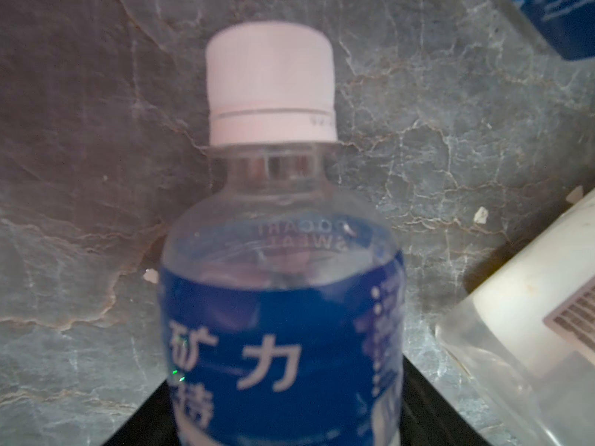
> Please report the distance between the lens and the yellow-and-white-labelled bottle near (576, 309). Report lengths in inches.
about 3 in
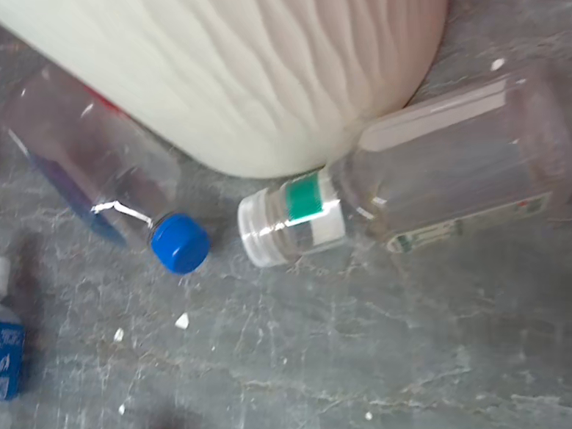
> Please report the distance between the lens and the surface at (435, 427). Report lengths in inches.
about 10 in
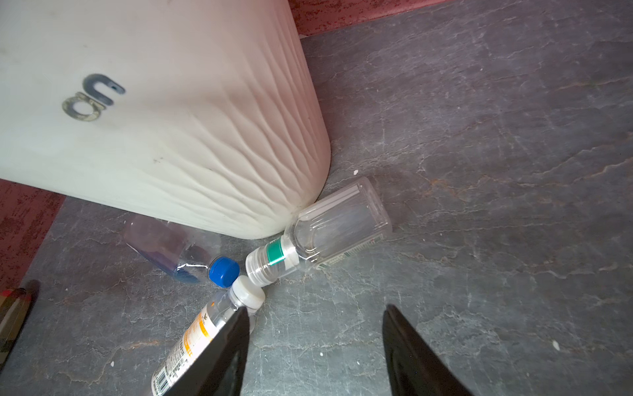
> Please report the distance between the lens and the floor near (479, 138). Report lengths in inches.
about 10 in
